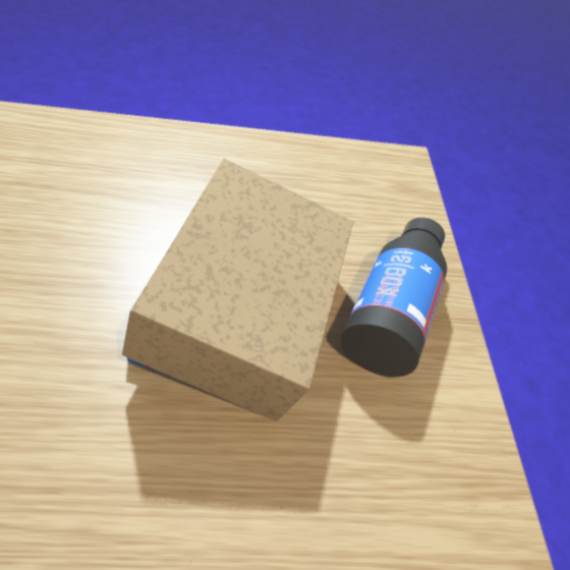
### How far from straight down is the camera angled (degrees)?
40 deg.

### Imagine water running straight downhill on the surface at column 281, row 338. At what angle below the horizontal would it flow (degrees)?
14 deg.

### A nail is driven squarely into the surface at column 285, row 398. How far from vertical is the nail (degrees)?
90 deg.

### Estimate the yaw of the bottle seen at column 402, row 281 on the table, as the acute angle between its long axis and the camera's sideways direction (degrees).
65 deg.

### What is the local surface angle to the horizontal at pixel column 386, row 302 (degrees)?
18 deg.

